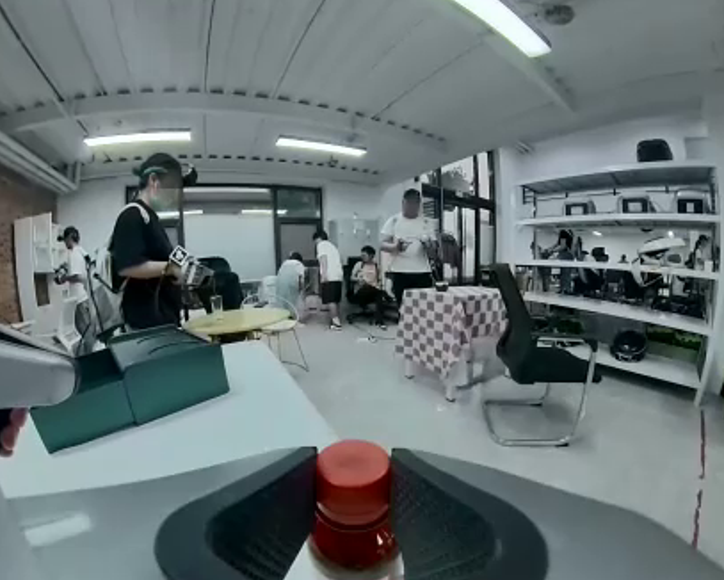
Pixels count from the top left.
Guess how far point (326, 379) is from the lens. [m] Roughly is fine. Roughly 2.25 m from the viewpoint.
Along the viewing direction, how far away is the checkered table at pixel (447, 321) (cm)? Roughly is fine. 178 cm, roughly.
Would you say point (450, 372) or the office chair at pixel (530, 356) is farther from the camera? Point (450, 372) is deeper.
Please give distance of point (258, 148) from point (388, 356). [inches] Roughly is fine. Close to 146 in.
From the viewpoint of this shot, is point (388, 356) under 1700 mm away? no
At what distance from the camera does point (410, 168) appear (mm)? Estimated at 4678 mm.
